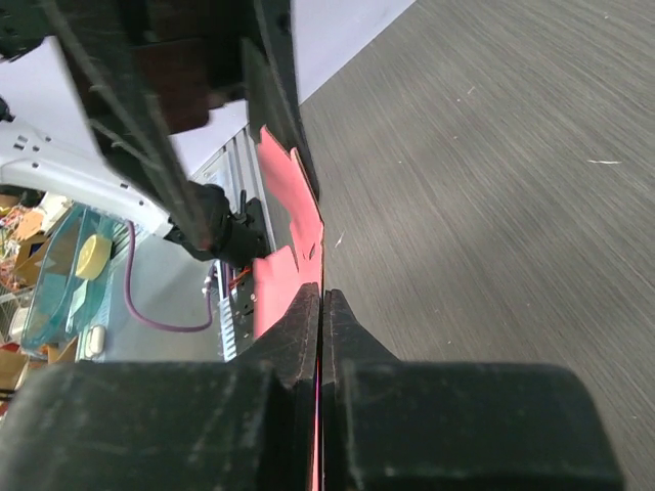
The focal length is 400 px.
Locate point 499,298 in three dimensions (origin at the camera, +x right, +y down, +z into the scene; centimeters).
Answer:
(15.6, 4.9, 36.6)

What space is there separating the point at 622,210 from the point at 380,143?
0.971ft

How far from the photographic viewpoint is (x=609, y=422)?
28.4 centimetres

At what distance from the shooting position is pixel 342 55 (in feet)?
2.27

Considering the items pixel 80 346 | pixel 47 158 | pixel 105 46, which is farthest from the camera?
pixel 80 346

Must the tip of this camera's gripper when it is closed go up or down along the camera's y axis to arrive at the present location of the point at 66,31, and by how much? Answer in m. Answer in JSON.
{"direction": "up", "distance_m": 0.092}

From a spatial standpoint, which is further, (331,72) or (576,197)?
(331,72)

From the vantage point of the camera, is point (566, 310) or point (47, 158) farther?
point (47, 158)

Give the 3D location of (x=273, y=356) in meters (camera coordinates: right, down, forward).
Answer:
(-0.011, 0.023, 0.081)

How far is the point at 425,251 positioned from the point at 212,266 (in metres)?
0.38

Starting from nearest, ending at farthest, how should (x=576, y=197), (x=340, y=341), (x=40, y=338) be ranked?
(x=340, y=341), (x=576, y=197), (x=40, y=338)

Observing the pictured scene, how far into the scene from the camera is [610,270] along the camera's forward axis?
0.32 metres

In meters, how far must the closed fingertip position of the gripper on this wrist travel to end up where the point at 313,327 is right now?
0.05

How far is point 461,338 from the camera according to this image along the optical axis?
37.3 centimetres

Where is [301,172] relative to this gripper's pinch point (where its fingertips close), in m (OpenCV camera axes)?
(-0.009, -0.049, 0.022)

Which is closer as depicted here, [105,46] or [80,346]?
[105,46]

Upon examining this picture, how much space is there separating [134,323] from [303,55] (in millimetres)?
591

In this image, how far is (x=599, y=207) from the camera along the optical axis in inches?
13.50

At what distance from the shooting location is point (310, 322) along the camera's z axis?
4.04 inches

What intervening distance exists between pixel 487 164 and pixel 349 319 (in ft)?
1.23

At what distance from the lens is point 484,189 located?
0.42 m

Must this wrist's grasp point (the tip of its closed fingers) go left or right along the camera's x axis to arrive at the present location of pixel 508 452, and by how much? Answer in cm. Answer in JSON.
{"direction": "right", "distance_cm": 1.6}

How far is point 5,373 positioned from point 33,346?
1.46m

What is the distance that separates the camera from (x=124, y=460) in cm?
3.0

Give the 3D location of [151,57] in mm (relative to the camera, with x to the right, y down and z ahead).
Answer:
(-80, -85, 180)

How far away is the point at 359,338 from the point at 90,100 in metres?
0.16

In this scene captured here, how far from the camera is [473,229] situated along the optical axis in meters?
0.41
